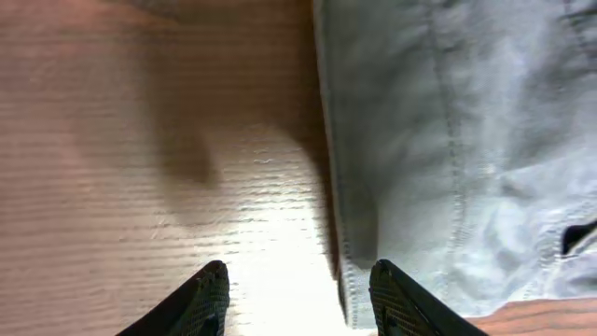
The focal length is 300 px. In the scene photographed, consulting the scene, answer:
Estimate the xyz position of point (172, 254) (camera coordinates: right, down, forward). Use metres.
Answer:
(-0.054, 0.036, 0.126)

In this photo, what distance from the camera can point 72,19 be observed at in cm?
9.8

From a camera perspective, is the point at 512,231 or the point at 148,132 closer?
the point at 148,132

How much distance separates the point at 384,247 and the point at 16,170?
5.58 inches

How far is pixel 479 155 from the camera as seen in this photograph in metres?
0.120

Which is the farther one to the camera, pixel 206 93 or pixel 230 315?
pixel 230 315

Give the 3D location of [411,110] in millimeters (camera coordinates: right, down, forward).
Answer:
(41, -21, 112)

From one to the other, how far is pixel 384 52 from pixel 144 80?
0.086 m

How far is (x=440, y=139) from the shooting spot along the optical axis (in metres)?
0.116

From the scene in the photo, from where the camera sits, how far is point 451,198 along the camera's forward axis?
121 millimetres

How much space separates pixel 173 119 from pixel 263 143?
0.034m

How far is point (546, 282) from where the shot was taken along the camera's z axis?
0.149 m

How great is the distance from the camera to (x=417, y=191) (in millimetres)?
120

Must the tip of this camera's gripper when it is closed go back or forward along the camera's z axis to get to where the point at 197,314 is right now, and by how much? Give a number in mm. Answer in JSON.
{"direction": "back", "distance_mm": 27}

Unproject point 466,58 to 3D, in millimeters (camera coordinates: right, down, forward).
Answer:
(62, -41, 112)

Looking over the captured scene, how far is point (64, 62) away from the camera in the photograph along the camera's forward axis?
0.101 m

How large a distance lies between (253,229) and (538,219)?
0.128 meters

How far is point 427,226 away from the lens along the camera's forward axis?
0.124 m

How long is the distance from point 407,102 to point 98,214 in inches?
4.92

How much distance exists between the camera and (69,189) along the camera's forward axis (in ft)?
0.368

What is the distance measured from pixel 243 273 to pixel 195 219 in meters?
0.033

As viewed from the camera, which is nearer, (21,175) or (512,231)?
(21,175)

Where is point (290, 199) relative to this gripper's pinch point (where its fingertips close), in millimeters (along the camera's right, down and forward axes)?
(-3, -21, 34)

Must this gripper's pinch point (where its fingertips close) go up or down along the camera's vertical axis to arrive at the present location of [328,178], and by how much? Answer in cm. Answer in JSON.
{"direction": "up", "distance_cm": 2.9}

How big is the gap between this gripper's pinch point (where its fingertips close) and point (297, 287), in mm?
51
